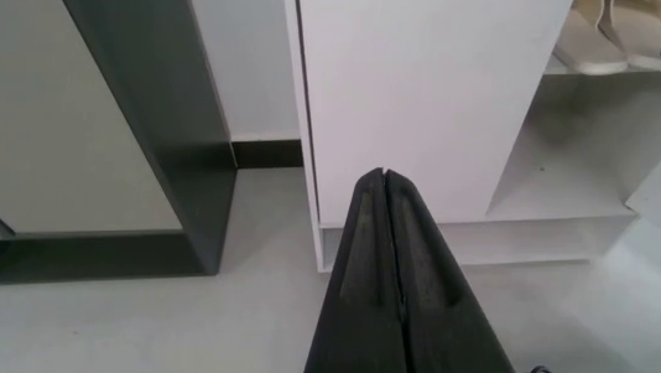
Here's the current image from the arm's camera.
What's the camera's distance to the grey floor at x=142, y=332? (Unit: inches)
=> 22.7
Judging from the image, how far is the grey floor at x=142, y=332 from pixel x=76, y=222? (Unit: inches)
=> 7.1
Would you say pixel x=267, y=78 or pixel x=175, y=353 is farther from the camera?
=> pixel x=267, y=78
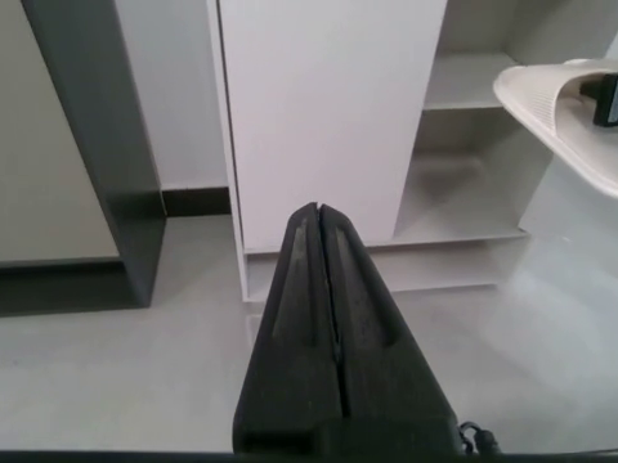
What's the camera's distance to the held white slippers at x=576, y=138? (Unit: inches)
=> 13.5
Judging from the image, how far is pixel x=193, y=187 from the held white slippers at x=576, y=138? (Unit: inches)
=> 25.3
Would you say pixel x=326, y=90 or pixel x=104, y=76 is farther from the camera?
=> pixel x=104, y=76
